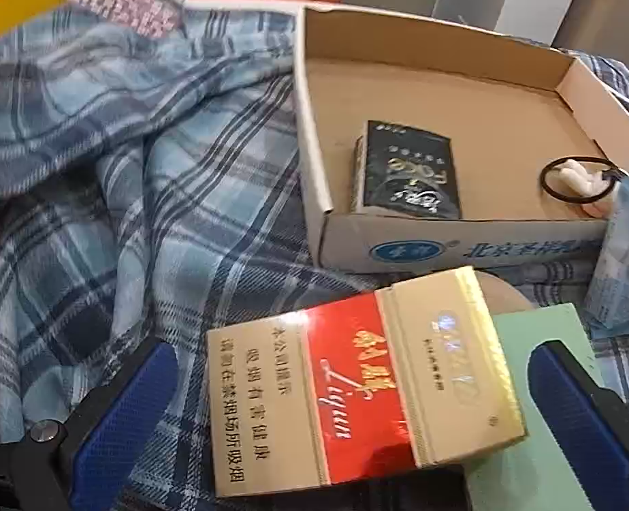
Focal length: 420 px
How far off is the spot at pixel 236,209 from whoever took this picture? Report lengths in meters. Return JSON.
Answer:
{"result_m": 0.193}
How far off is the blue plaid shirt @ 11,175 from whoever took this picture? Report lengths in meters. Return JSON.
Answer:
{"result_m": 0.126}
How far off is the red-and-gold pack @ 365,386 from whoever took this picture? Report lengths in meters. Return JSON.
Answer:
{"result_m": 0.111}
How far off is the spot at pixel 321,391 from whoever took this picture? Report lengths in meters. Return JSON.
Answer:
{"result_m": 0.114}
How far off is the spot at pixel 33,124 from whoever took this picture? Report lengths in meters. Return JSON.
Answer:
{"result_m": 0.148}
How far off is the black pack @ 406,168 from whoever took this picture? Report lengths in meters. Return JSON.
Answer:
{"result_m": 0.186}
